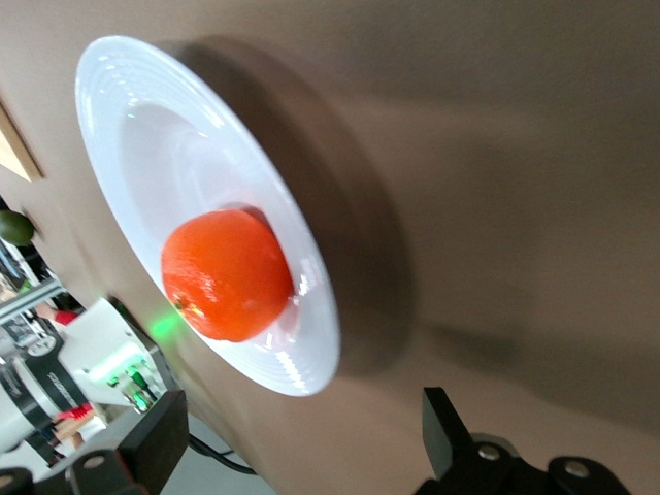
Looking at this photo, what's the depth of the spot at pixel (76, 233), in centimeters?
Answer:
around 62.7 cm
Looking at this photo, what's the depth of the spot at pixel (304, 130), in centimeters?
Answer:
around 17.6 cm
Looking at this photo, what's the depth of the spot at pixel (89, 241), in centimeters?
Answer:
around 59.3 cm
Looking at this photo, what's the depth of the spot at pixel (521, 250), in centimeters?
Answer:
around 13.6 cm
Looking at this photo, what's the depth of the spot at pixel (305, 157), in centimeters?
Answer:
around 18.5 cm
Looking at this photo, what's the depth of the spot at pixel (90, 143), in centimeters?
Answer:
around 25.7 cm
